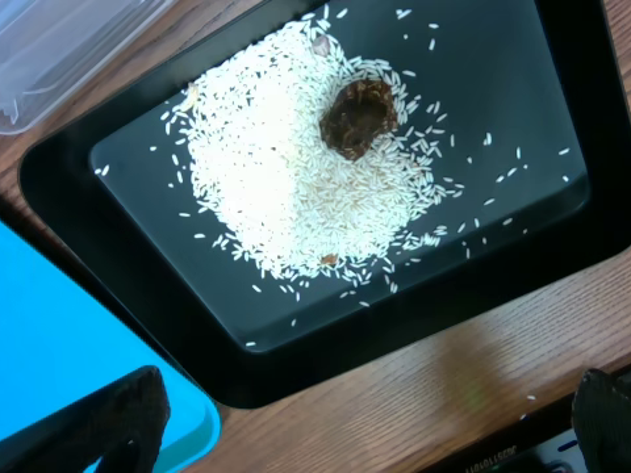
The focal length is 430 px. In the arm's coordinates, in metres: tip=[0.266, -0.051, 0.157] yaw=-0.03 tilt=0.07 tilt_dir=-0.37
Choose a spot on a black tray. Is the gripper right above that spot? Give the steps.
Black tray: pixel (111, 216)
Spot straight below the gripper: (352, 172)
Offset right in the picture ≈ -0.139 m
Offset up in the picture ≈ -0.024 m
Picture right, in the arm's axes = (cos(yaw), sin(yaw)) = (cos(-0.03), sin(-0.03)) = (1.000, -0.030)
Picture up, in the arm's axes = (-sin(yaw), cos(yaw)) = (0.030, 1.000)
Move = offset right × picture right + offset up × picture up = -0.139 × (1.000, -0.030) + (-0.024) × (0.030, 1.000) = (-0.140, -0.020) m
New position = tip + move = (0.266, -0.051) + (-0.140, -0.020) = (0.126, -0.071) m
Distance to move = √((-0.140)² + (-0.020)²) = 0.141 m
Lined up (within 0.02 m)? 0.141 ≥ 0.02, so no
